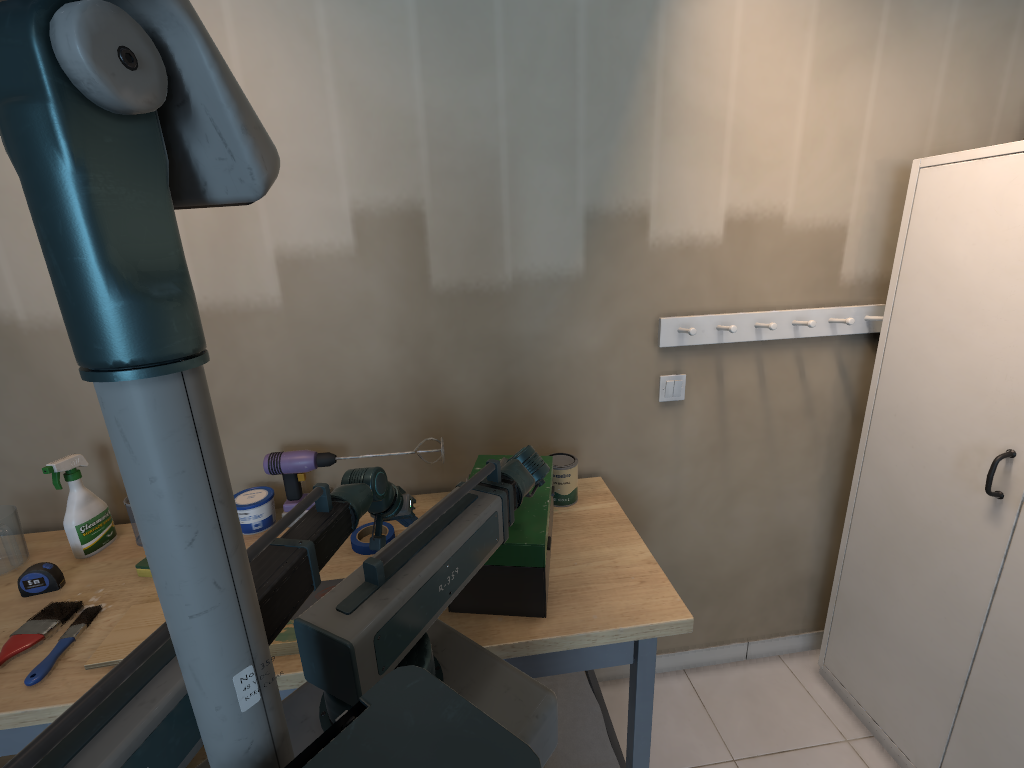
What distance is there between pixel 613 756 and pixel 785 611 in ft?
3.146

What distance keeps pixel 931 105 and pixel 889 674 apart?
5.652 ft

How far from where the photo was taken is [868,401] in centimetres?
150.1

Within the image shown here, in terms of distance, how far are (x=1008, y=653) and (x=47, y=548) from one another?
97.72 inches

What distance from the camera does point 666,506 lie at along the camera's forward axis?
164.0 cm

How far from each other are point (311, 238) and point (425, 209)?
30.9cm

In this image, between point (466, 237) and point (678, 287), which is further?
point (678, 287)

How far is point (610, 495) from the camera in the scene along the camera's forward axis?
1.440m

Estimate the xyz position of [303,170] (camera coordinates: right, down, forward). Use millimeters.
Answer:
(-529, -542, 1207)

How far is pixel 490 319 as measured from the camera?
1376mm

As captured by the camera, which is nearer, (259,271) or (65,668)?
(65,668)

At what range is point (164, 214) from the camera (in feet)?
0.858

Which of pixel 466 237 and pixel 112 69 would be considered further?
pixel 466 237

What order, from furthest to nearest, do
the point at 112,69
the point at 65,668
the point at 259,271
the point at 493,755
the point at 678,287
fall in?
the point at 678,287 > the point at 259,271 > the point at 65,668 > the point at 493,755 > the point at 112,69

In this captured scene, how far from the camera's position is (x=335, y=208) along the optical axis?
1241 millimetres

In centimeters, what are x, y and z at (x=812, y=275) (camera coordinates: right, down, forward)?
(92.8, -33.5, 146.8)

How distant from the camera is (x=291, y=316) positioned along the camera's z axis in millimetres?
1303

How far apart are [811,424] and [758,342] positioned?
1.241 ft

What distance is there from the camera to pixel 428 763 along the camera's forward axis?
1.041 feet

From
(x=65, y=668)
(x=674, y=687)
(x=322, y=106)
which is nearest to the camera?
(x=65, y=668)

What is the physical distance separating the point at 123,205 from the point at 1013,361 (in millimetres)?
1611

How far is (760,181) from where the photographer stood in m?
1.365

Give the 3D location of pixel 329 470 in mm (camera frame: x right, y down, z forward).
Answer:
(-554, 263, 1443)
